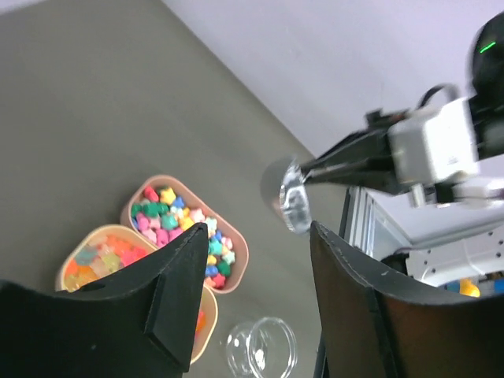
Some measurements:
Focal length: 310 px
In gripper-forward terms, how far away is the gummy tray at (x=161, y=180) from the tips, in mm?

210mm

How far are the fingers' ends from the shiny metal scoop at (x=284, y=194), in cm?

11.7cm

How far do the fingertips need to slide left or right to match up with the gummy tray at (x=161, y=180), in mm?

Left 138mm

